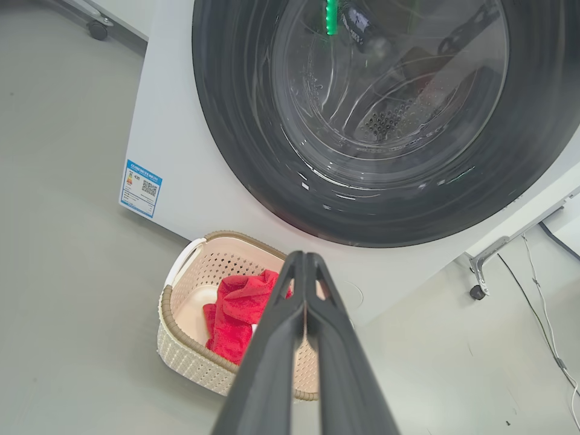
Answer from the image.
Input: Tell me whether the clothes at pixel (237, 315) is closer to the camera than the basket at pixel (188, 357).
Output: No.
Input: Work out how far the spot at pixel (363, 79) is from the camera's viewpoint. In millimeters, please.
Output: 402 millimeters.
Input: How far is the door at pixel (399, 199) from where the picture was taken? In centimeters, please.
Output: 41.7 centimeters.
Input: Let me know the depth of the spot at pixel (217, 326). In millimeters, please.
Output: 427 millimeters.
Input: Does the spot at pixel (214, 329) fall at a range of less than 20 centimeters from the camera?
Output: No.
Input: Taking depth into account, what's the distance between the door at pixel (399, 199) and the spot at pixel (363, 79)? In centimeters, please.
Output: 17.3 centimeters.
